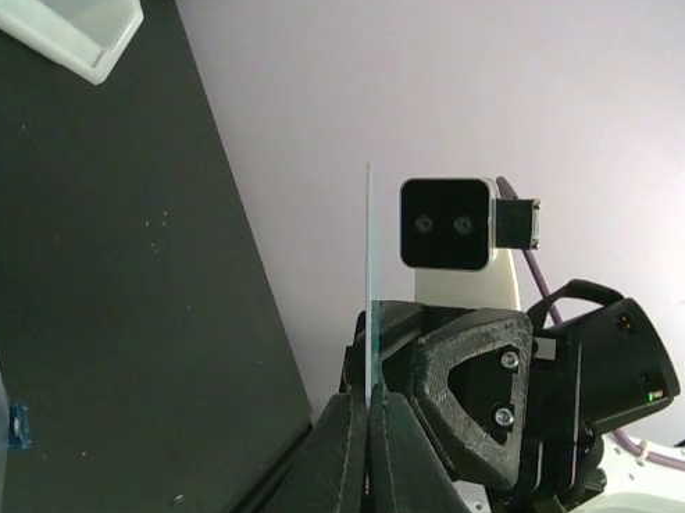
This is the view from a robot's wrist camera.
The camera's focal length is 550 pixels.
Q1. Find the distance between the spot at (644, 291) and the camera. Use cm. Answer in JSON.
A1. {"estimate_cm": 70.6}

Q2. how far apart the spot at (467, 163) and the spot at (488, 259)
Use cm. Answer in JSON.
A2. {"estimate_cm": 54.3}

Q3. The spot at (488, 259) closer than 14 centimetres to the lens? Answer in JSON.
A3. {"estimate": false}

Q4. What's the camera depth reading for the spot at (452, 0) in cm? Answer in JSON.
A4. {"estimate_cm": 75.8}

Q5. Estimate, in the real 3D scene, the distance from the spot at (213, 98) to the spot at (346, 156). Use cm. Answer in JSON.
A5. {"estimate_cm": 22.9}

Q6. Along the viewing direction, how far away is the spot at (467, 163) in cm? Answer in JSON.
A6. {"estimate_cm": 75.4}

Q7. How far is the spot at (213, 98) from me, looking through this camera in cm? Answer in JSON.
A7. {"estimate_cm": 83.2}

